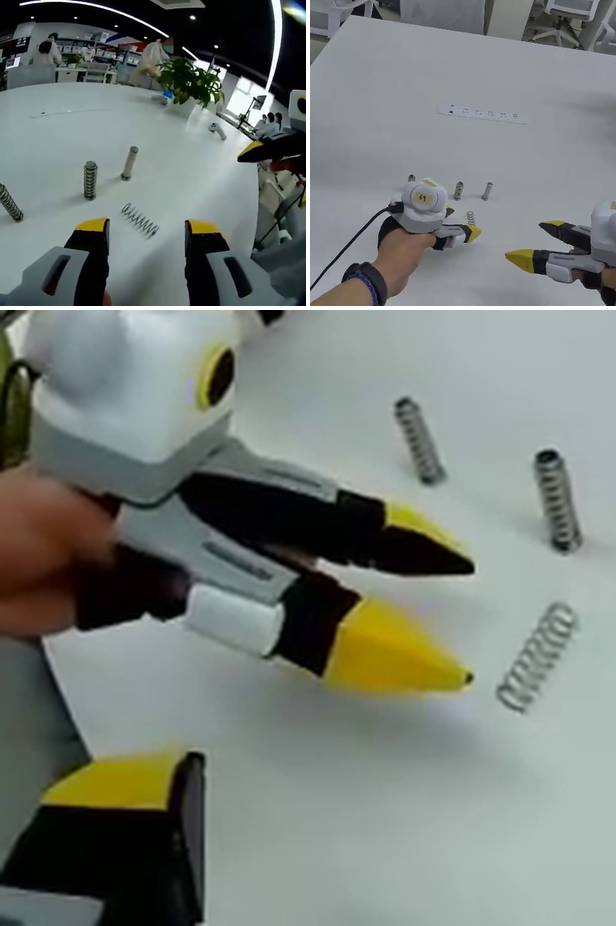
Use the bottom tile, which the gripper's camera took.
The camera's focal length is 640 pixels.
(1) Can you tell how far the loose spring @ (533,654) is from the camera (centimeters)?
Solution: 27.3 centimeters
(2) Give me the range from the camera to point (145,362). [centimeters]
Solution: 19.7 centimeters
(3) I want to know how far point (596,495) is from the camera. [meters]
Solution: 0.313 meters
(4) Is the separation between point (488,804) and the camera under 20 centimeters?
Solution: no
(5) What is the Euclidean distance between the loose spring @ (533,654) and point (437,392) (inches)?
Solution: 10.0 inches
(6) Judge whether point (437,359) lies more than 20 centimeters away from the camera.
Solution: yes
